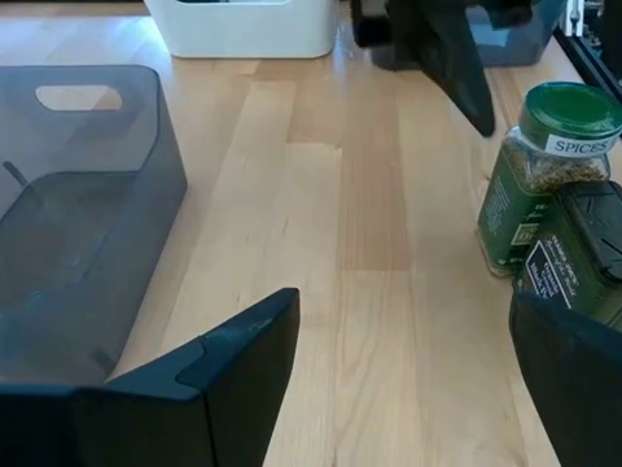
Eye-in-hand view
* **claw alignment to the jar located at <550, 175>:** 8.0 cm right, then 1.6 cm up.
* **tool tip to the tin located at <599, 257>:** 10.8 cm.
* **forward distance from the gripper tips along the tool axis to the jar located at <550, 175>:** 10.0 cm.
